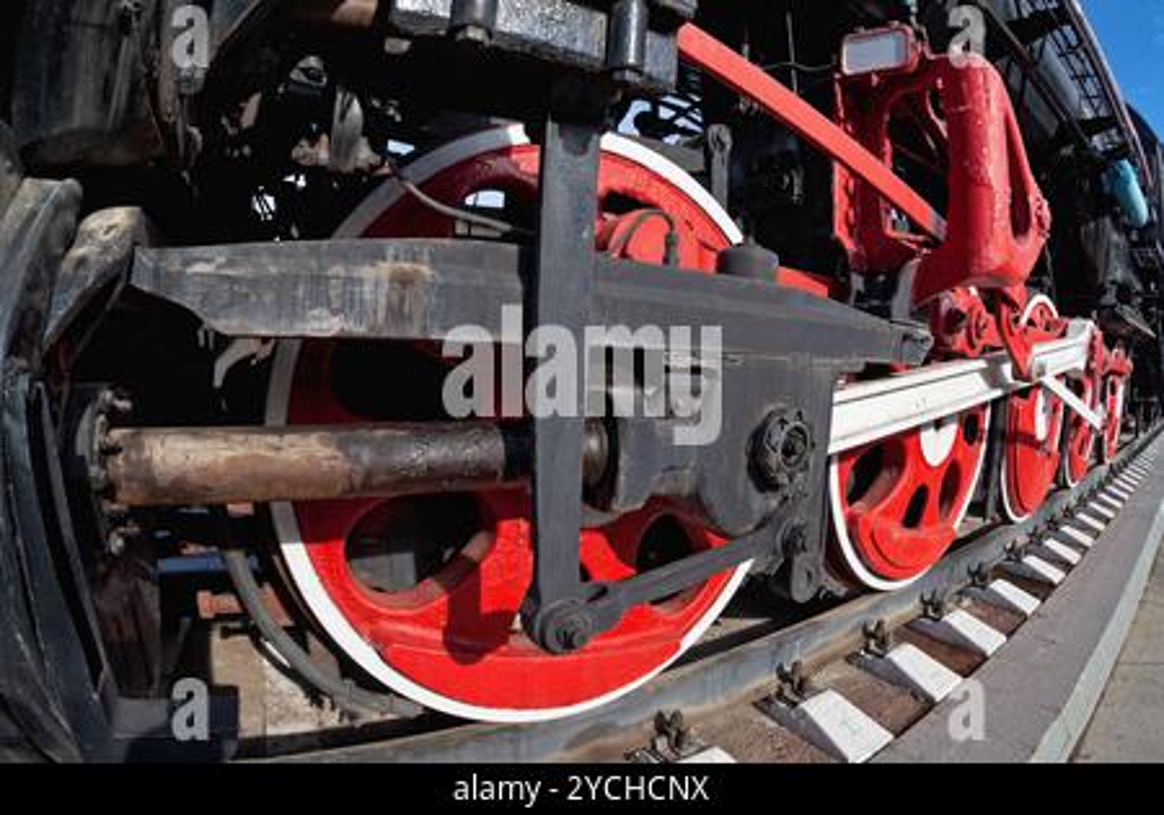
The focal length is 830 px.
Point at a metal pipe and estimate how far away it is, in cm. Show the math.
Pixel: (314, 464)
Endpoints: (107, 469), (603, 454)
Span in the image = √((603 − 107)² + (469 − 454)²) = 496 px
True span ≈ 92.0 cm
Distance = focal length × true span ÷ span in the image = 830 × 92.0 ÷ 496 = 154.0 cm
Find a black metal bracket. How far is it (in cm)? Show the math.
Pixel: (560, 430)
Endpoints: (554, 648), (570, 89)
Span in the image = √((570 − 554)² + (648 − 89)²) = 559 px
True span ≈ 110.0 cm
Distance = focal length × true span ÷ span in the image = 830 × 110.0 ÷ 559 = 163.3 cm
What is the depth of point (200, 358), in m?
2.26
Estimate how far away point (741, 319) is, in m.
1.99
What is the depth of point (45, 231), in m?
1.24
